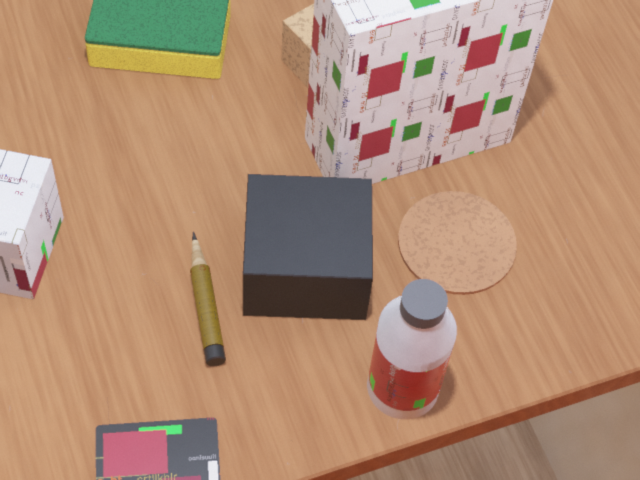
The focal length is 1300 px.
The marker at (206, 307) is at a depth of 37.7 inches.
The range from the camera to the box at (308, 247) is 36.8 inches.
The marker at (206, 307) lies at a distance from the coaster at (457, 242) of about 8.0 inches.
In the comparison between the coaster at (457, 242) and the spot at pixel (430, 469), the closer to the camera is the coaster at (457, 242).
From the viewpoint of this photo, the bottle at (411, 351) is 33.6 inches away.
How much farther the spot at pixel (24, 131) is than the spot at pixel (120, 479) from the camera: 6.0 inches.
